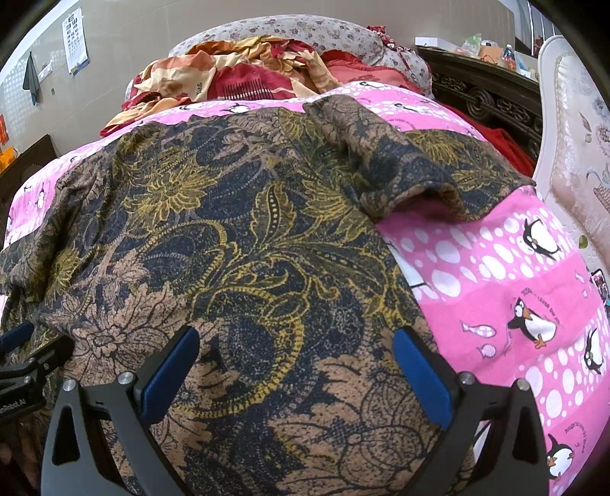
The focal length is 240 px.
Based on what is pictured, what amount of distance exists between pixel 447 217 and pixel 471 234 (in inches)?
1.04

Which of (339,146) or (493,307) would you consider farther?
(339,146)

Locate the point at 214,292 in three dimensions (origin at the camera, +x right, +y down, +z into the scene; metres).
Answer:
(-0.049, 0.019, 0.135)

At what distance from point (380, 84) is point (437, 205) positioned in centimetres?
36.1

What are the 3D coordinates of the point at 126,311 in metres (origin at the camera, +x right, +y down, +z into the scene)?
(-0.114, 0.034, 0.125)

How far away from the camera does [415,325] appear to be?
102 mm

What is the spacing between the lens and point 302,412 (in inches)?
3.43

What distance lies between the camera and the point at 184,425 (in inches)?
3.35

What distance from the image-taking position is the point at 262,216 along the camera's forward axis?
166 millimetres

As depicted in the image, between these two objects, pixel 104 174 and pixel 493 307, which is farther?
pixel 104 174

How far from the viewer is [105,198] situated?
19.1 centimetres

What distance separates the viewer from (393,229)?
169 mm

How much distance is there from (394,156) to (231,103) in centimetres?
35.8

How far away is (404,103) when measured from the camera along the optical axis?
300 mm

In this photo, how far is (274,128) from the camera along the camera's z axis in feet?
0.724

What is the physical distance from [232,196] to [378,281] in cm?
12.8

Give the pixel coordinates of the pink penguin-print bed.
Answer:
(514, 289)

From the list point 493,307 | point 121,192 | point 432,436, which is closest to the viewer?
point 432,436
